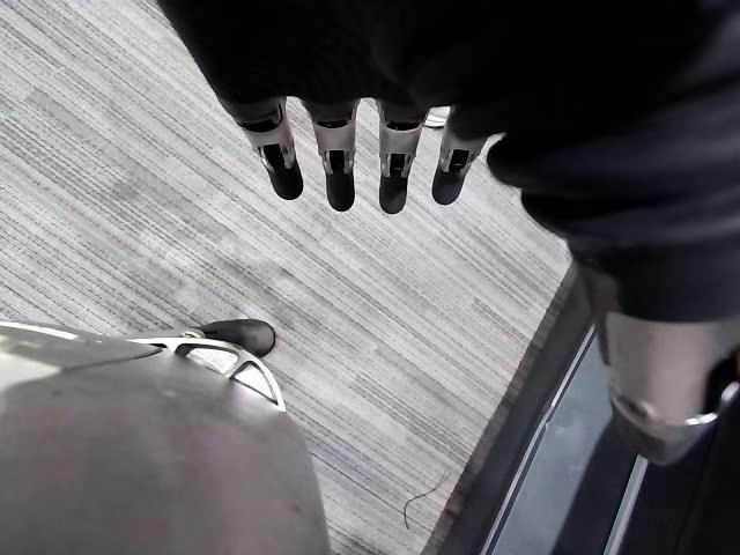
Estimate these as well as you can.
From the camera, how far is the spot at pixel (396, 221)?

0.649 m

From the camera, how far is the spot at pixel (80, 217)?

0.520 m

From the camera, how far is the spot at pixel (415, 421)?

0.618 m

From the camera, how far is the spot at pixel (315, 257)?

0.606 m

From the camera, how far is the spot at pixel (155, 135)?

0.556 m

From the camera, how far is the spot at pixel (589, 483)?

0.552 m

